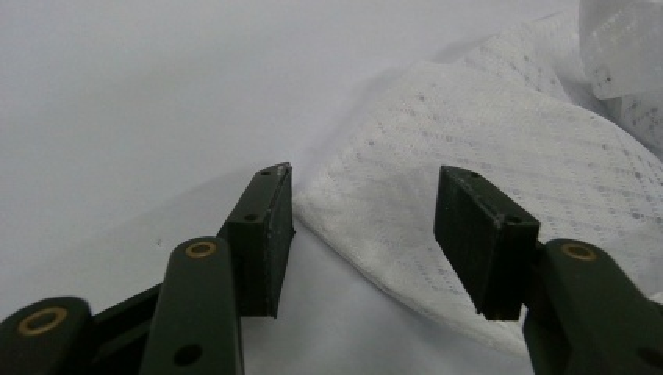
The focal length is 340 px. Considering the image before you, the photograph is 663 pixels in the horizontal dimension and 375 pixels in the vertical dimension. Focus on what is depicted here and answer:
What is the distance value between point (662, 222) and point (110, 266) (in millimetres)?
207

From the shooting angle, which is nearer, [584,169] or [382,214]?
[382,214]

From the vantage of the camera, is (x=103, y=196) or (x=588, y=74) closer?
(x=103, y=196)

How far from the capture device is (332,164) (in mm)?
126

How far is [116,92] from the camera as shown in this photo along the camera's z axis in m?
0.124

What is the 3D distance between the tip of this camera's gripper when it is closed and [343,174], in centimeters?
1.6

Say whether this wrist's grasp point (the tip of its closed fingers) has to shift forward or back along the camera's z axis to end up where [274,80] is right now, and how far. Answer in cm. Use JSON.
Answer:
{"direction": "forward", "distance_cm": 2.6}

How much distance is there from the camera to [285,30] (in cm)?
14.8

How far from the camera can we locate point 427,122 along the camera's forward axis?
0.140 metres

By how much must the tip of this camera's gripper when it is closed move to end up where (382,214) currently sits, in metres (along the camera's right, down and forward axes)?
(0.008, 0.008, 0.010)

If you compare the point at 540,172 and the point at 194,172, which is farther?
the point at 540,172

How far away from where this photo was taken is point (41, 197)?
4.19 inches

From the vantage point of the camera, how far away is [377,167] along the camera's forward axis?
12.8 centimetres

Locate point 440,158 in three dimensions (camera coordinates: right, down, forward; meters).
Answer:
(0.043, -0.012, 0.135)

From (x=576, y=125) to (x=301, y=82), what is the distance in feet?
0.408

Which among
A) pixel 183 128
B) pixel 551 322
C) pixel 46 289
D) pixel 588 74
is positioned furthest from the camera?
pixel 588 74

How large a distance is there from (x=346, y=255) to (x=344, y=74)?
0.254 ft

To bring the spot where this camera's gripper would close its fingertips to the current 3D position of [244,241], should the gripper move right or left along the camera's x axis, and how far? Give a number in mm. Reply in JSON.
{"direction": "left", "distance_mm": 28}

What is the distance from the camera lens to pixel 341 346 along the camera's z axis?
0.346 feet

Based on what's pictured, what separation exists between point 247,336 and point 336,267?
0.114ft

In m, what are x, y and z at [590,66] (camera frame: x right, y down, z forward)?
(0.128, -0.060, 0.166)

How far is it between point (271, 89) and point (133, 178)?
0.060m

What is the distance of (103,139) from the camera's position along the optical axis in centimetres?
11.6

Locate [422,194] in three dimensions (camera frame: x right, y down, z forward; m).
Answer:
(0.032, 0.002, 0.119)

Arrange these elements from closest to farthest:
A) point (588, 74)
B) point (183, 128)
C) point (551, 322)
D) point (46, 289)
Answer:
point (551, 322), point (46, 289), point (183, 128), point (588, 74)

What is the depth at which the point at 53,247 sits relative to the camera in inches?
4.02

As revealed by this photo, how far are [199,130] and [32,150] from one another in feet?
0.174
